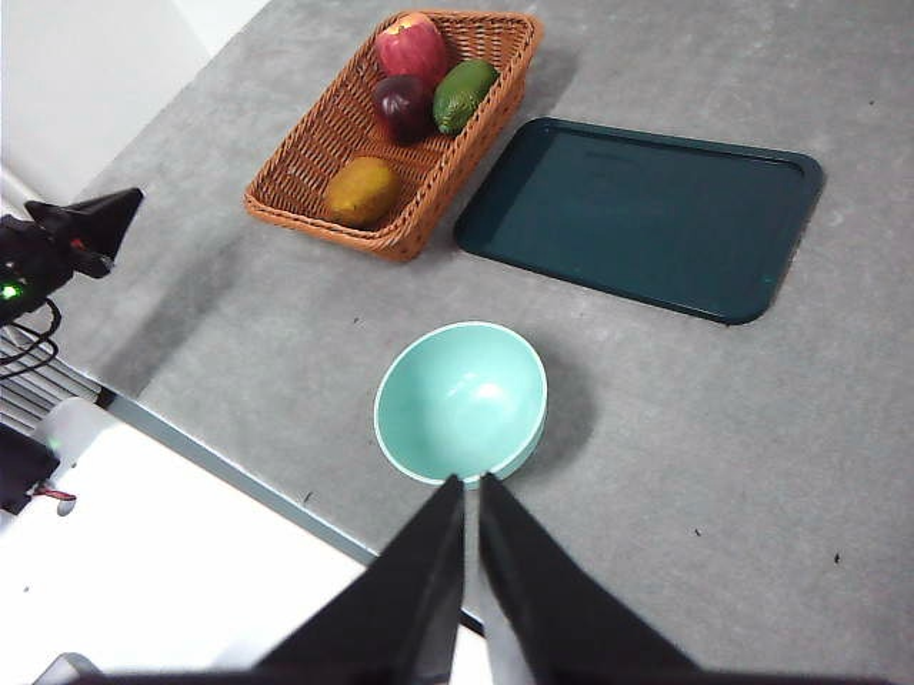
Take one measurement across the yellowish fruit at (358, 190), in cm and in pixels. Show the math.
Actual size: about 5.6 cm
Edges: (339, 171), (382, 214)
Size in pixels = sqrt((382 - 339)^2 + (214 - 171)^2) = 61 px
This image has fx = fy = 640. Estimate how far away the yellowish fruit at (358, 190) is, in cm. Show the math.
Depth = focal length * actual size / size in pixels = 640 * 5.6 / 61 = 58.8 cm
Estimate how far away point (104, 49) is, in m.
1.330
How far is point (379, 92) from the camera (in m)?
0.611
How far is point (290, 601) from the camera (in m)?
0.443
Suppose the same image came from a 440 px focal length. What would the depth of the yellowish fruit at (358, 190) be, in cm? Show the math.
Depth = focal length * actual size / size in pixels = 440 * 5.6 / 61 = 40.4 cm
